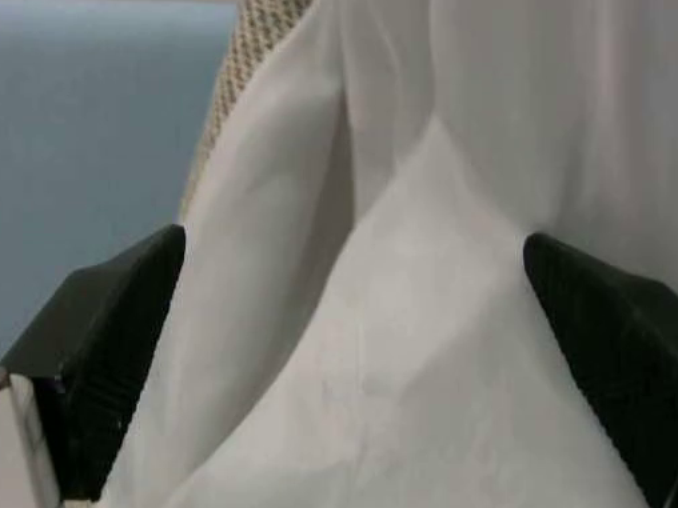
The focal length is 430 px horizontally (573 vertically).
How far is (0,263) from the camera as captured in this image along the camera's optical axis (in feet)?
1.412

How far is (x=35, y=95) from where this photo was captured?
414 mm

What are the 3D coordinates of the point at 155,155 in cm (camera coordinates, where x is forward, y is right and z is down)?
(46.6, -20.4, -8.2)

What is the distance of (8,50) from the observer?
401 mm

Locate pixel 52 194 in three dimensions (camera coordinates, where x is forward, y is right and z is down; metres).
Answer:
(0.436, -0.302, -0.048)

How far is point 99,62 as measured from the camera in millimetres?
430

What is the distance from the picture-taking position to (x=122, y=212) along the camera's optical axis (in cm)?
46.4

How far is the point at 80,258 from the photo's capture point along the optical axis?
0.455 metres

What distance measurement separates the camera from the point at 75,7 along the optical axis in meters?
0.424

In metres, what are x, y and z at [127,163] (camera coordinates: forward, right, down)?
(0.457, -0.231, -0.074)

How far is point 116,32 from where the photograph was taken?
0.434 meters

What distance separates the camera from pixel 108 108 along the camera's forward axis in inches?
17.33

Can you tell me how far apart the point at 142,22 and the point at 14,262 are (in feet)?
0.767
